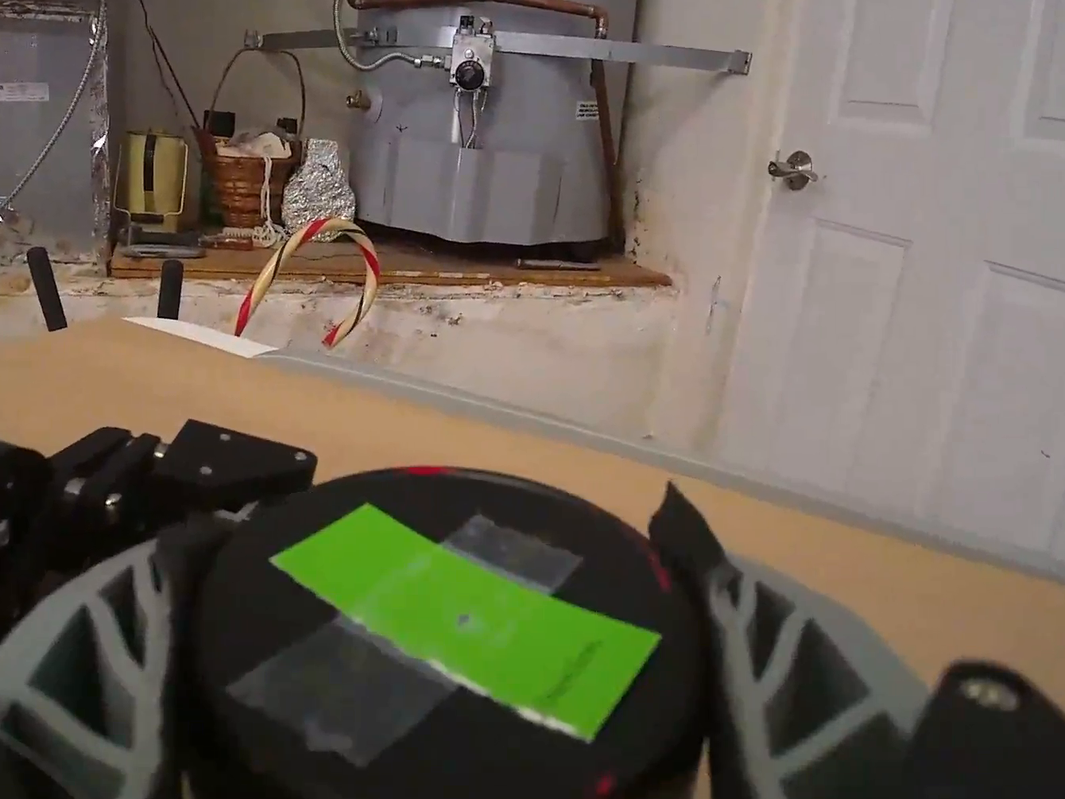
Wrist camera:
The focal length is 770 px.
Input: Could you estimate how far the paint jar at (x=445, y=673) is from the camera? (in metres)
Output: Around 0.088 metres
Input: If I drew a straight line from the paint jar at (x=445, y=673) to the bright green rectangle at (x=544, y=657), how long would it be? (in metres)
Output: Around 0.012 metres
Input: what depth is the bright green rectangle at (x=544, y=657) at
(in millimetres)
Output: Around 91 millimetres
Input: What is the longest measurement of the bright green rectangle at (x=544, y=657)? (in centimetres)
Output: Around 4.8 centimetres
